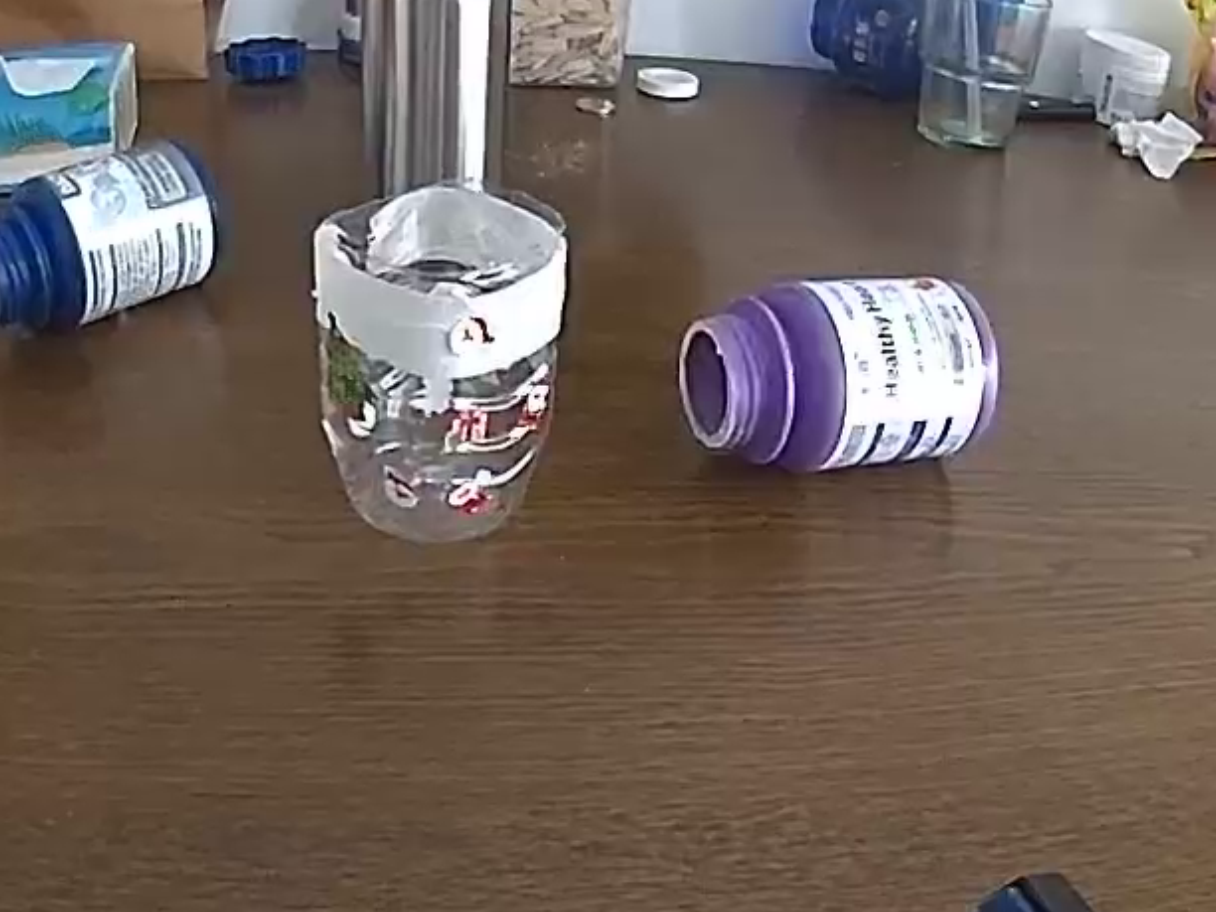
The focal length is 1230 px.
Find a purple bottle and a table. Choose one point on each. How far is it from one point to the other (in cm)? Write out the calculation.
Purple bottle: pixel (847, 376), depth: about 36.8 cm
Table: pixel (459, 773), depth: about 29.6 cm
Difference in the image plane: about 16.3 cm
Depth difference = 36.8 - 29.6 = 7.2 cm
Straight-line distance = sqrt(difference in the image plane^2 + depth difference^2) = sqrt(16.3^2 + 7.2^2) = 17.8 cm
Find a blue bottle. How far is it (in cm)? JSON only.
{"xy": [92, 237], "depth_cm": 43.8}
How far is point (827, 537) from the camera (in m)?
0.375
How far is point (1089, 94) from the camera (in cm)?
80.1
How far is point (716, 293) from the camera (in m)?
0.514
